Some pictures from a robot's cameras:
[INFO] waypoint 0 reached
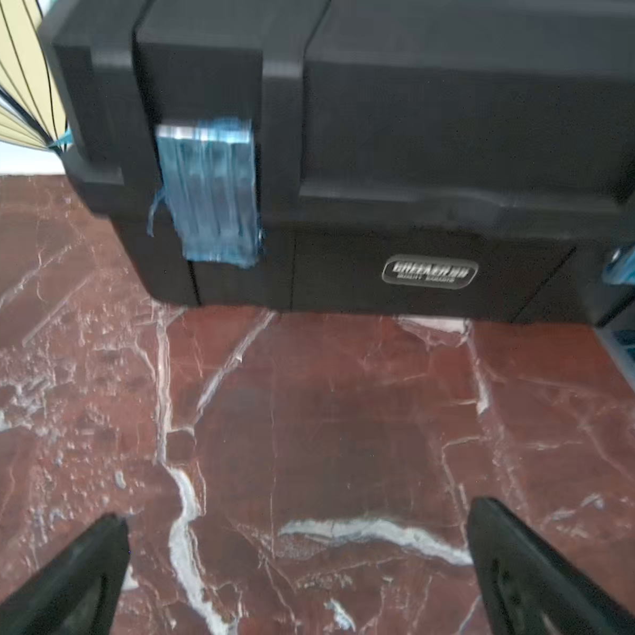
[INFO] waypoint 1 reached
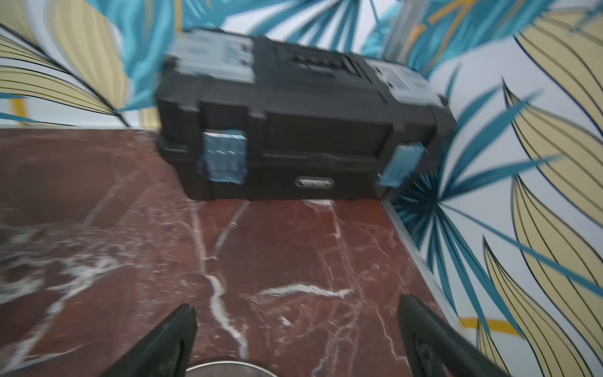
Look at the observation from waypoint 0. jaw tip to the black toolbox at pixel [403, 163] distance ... 0.151 m.
